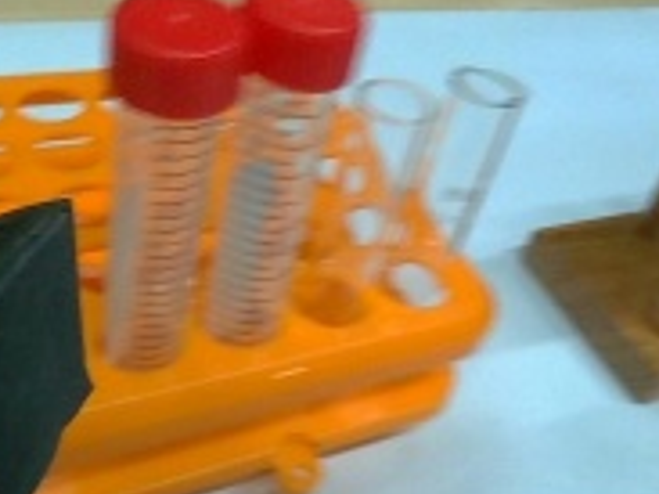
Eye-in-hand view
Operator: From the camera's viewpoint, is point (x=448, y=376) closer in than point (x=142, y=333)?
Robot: no
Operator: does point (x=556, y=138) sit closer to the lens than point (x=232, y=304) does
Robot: no
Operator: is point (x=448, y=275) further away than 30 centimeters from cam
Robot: no
